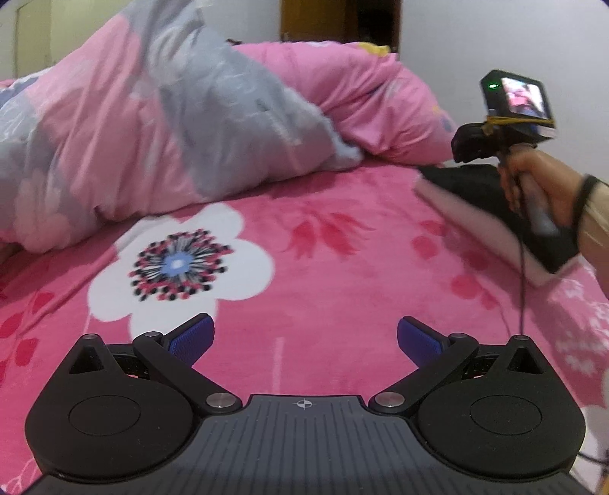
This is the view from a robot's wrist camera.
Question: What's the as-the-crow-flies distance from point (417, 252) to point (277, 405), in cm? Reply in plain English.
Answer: A string stretched from point (417, 252) to point (277, 405) would measure 33.7 cm.

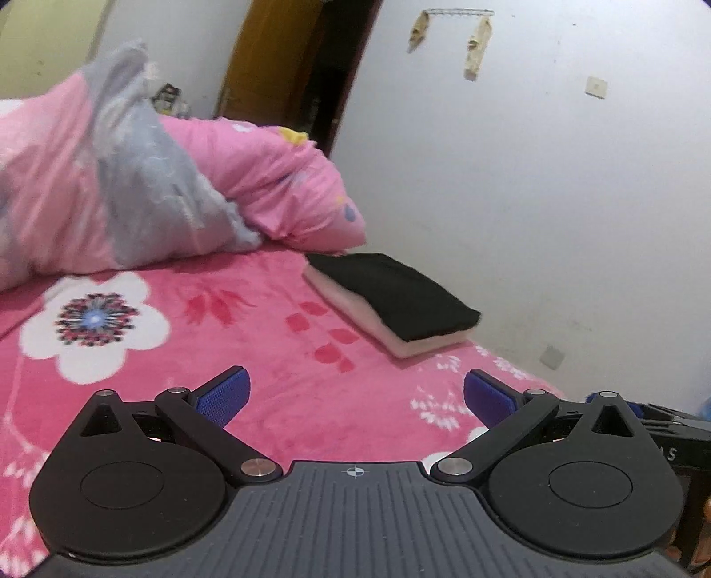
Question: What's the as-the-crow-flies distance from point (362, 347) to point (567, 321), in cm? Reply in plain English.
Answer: A string stretched from point (362, 347) to point (567, 321) would measure 98.0 cm.

